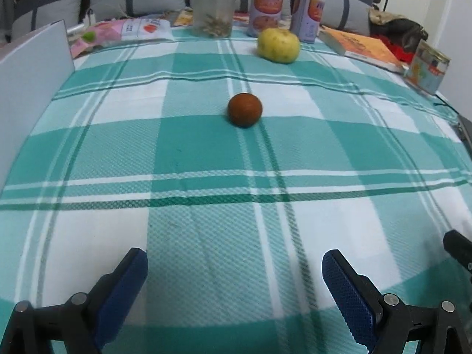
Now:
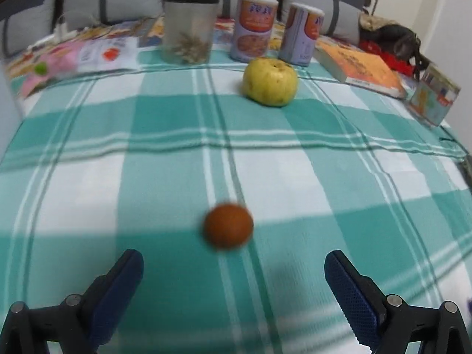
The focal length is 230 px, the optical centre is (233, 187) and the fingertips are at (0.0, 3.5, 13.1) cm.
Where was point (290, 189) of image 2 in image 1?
[292, 103]
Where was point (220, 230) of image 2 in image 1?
[238, 106]
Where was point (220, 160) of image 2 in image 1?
[240, 84]
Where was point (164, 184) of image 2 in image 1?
[198, 94]
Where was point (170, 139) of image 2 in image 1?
[202, 74]
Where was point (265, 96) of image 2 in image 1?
[274, 53]
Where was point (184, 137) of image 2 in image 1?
[213, 73]
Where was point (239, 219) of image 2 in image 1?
[250, 100]
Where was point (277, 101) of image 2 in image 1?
[283, 57]
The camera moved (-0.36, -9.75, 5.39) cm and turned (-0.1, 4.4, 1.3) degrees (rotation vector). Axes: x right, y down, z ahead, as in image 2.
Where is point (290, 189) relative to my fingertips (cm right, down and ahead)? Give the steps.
In image 1: (292, 103)
Lens distortion: too large to triangulate
Depth by eye ~ 19.1 cm
Right of the camera ~ 4.9 cm
Down from the camera ~ 0.1 cm
Offset = (right, down, depth) - fingertips = (4.9, 0.1, 19.1) - (0.0, 3.5, 13.1) = (4.9, -3.4, 6.0) cm
If I closed now, would that point be between the fingertips? no
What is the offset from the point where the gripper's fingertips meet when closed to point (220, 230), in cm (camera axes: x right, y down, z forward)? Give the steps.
In image 1: (238, 106)
Lens distortion: small
With the camera's turn undone = (238, 106) rotated by (0.1, -4.4, -1.3) degrees = (218, 106)
Parallax in y = 106 - 230 = -124 px
Pixels from centre = 106 - 187 = -81 px
Depth = (focal length * move down - pixels from centre * move ahead) / parallax = (230 * (-9.75) - (-81) * 5.39) / (-124) = (-2242.5 - (-436.59)) / (-124) = -1805.91 / (-124) = 14.6 cm
Right of the camera = (x - centre x) * depth / focal length = (220 - 233) * 14.6 / 230 = -0.8 cm
Down from the camera = (y - centre y) * depth / focal length = (230 - 187) * 14.6 / 230 = 2.7 cm
Offset = (right, down, depth) - fingertips = (-0.8, 2.7, 14.6) - (0.0, 3.5, 13.1) = (-0.8, -0.8, 1.5) cm
If I closed now, would that point be between the fingertips? no
